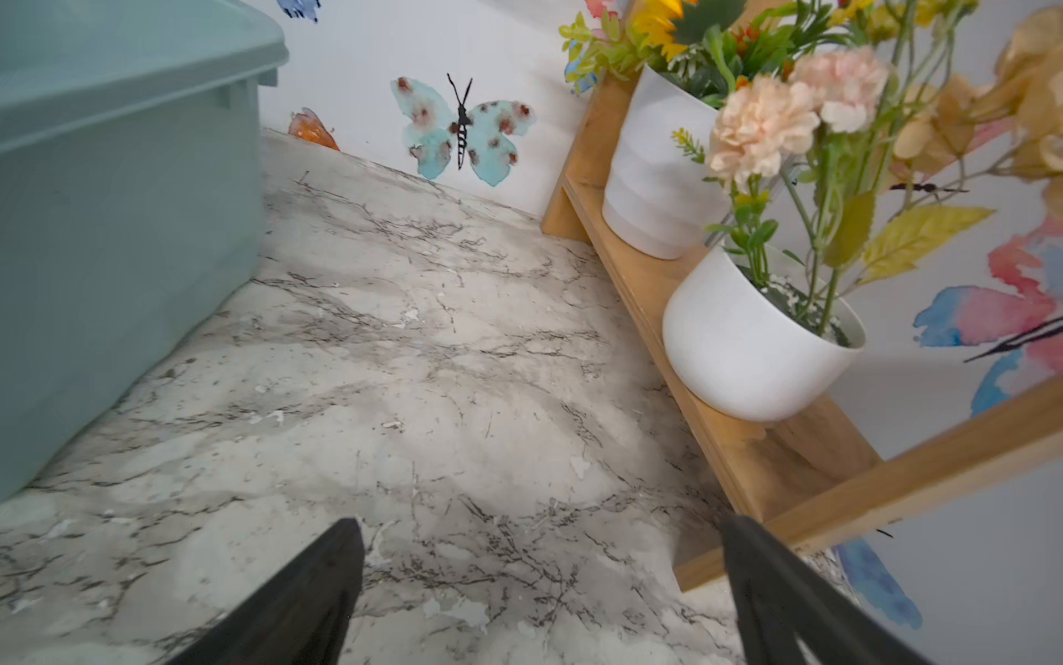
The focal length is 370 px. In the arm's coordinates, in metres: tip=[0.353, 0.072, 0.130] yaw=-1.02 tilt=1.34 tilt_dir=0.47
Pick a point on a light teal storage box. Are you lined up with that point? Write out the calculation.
Light teal storage box: at (130, 190)
Going straight down, the gripper lands at: (445, 649)
Offset right in the image ≈ -0.163 m
Offset up in the image ≈ 0.100 m
Image right, in the arm's axes = (cos(yaw), sin(yaw)) = (cos(-1.02), sin(-1.02)) = (0.523, -0.852)
Image up, in the arm's axes = (-sin(yaw), cos(yaw)) = (0.852, 0.523)
Move = offset right × image right + offset up × image up = -0.163 × (0.523, -0.852) + 0.100 × (0.852, 0.523) = (0.000, 0.191) m
Goal = tip + move = (0.353, 0.072) + (0.000, 0.191) = (0.353, 0.263) m
Distance to move = √(0.000² + 0.191²) = 0.191 m
Lined up (within 0.02 m)? 0.191 ≥ 0.02, so no
